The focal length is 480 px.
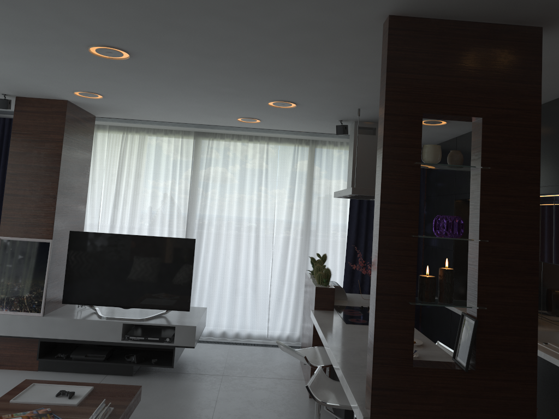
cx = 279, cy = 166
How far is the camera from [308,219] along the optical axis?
6.10 m

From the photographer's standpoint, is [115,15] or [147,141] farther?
[147,141]

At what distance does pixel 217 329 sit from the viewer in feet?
19.5

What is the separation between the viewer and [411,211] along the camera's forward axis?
215cm

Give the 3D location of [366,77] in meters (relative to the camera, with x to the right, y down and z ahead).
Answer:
(0.59, -0.60, 3.25)

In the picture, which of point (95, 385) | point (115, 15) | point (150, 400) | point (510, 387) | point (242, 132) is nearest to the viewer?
point (510, 387)

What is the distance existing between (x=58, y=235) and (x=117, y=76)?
1.94 m

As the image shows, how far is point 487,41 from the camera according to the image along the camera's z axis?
224cm

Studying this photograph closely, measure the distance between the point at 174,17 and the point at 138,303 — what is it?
317cm

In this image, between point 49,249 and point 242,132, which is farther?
point 242,132

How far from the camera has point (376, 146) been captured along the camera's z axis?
15.6 feet

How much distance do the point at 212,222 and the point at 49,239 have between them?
2057 mm

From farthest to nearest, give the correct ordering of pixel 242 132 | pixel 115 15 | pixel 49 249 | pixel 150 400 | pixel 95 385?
pixel 242 132 > pixel 49 249 > pixel 150 400 > pixel 95 385 > pixel 115 15

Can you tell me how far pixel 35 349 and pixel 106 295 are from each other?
2.48 feet

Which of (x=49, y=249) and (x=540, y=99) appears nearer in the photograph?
(x=540, y=99)

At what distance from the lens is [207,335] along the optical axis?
596 cm

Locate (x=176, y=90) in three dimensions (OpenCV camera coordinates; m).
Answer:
(-0.86, -0.63, 4.01)

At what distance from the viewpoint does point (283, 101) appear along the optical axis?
4.11 m

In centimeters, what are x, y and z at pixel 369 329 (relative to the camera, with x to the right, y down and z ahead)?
(41, 74, 218)

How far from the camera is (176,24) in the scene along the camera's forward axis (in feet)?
8.31

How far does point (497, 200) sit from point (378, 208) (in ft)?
1.76

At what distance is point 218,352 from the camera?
5.41 metres

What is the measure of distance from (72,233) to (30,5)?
2.83m
